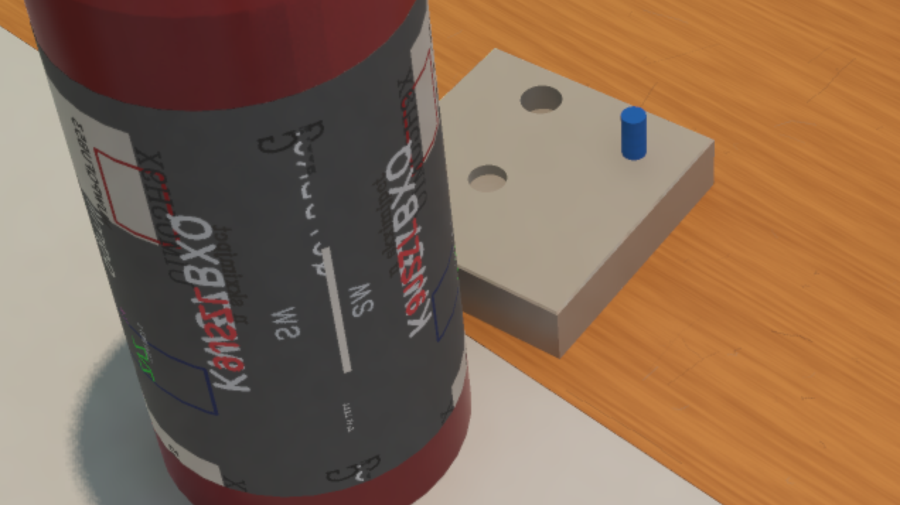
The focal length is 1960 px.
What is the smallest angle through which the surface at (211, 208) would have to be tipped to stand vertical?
around 0 deg

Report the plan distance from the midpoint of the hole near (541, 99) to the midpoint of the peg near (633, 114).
around 2.9 cm

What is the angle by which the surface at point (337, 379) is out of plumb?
around 0 deg

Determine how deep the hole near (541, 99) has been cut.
around 0.8 cm

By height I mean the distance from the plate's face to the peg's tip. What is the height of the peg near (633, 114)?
around 1.2 cm

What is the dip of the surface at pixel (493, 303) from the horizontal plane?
around 90 deg

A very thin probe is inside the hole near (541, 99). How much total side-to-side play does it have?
around 1.0 cm

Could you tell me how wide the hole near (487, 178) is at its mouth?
around 0.9 cm

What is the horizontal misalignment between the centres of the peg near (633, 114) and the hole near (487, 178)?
around 3.5 cm

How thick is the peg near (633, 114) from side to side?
around 0.6 cm

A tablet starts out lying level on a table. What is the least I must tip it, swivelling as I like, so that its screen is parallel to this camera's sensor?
around 44 deg

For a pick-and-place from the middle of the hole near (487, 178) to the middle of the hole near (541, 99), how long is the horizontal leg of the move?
around 3.0 cm

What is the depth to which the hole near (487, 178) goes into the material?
around 0.3 cm

